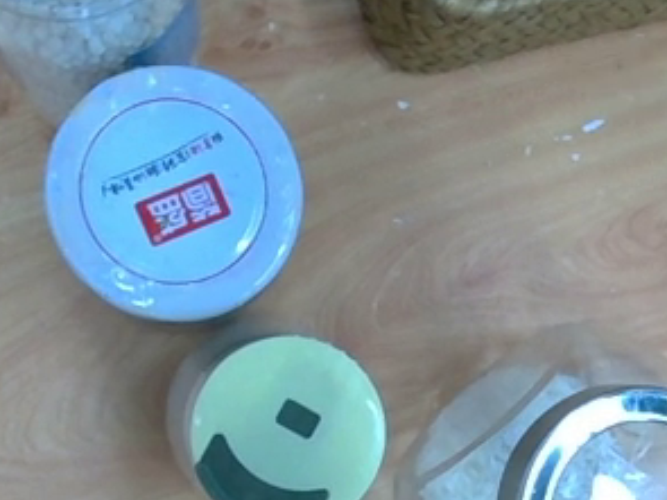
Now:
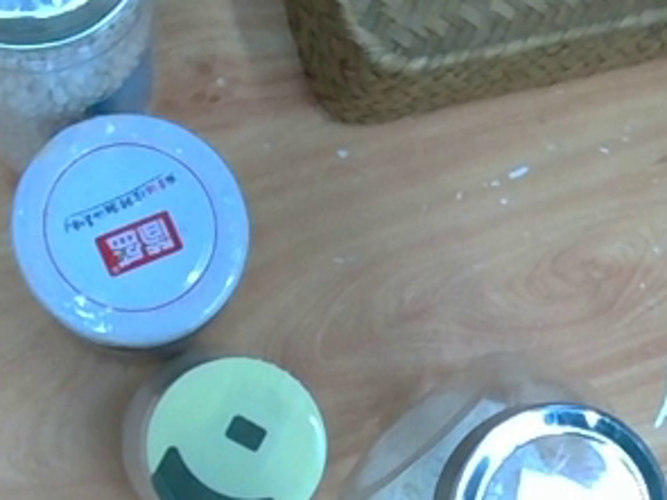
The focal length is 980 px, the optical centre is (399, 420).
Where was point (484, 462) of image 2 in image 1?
[557, 452]
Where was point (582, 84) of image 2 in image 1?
[664, 27]
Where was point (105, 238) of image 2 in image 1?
[146, 204]
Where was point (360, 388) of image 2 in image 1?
[419, 358]
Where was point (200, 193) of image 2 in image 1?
[249, 153]
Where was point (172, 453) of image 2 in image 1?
[219, 441]
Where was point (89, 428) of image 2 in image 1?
[133, 400]
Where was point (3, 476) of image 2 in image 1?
[44, 449]
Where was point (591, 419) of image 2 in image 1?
out of view
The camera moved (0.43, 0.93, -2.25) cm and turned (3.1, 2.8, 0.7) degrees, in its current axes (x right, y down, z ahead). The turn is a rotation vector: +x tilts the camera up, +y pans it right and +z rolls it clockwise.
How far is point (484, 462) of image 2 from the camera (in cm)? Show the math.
Match in image 1: (557, 452)
Lens distortion: small
Without the rotation = (557, 452) rotated by (-3.1, -2.8, -0.7) degrees = (509, 503)
Parallax in y = 503 - 462 = 41 px
Pixels from centre = 503 - 420 = 83 px
Depth = (focal length * move down - pixels from centre * move ahead) / parallax = (980 * 0.93 - 83 * (-2.25)) / 41 = (911.4 - (-186.75)) / 41 = 1098.15 / 41 = 26.8 cm
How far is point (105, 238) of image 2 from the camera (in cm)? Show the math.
Match in image 1: (146, 204)
Lens distortion: small
Without the rotation = (146, 204) rotated by (-3.1, -2.8, -0.7) degrees = (95, 260)
Parallax in y = 260 - 238 = 22 px
Pixels from centre = 260 - 420 = -160 px
Depth = (focal length * move down - pixels from centre * move ahead) / parallax = (980 * 0.93 - (-160) * (-2.25)) / 22 = (911.4 - 360) / 22 = 551.4 / 22 = 25.1 cm
